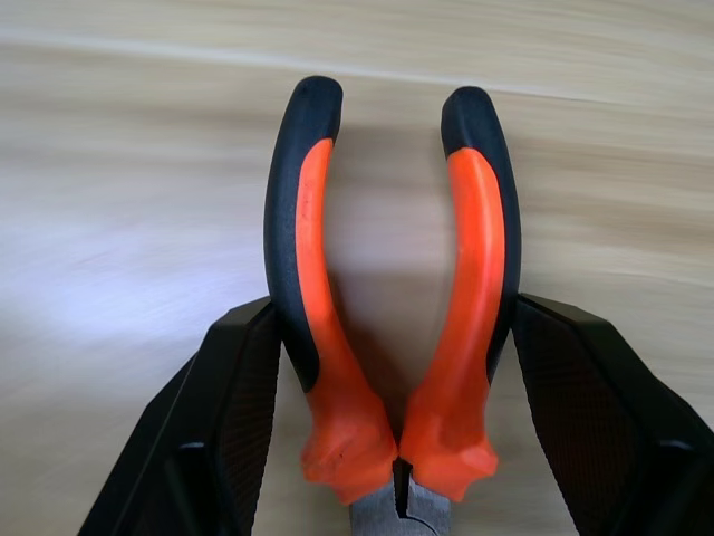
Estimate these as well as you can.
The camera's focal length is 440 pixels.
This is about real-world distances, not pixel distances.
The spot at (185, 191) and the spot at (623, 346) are 10.7 cm apart.
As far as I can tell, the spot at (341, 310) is 11.2 cm from the camera.
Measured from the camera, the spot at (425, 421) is 8.8 cm away.
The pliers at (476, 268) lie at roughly 9.1 cm from the camera.
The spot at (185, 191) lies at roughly 11.9 cm from the camera.
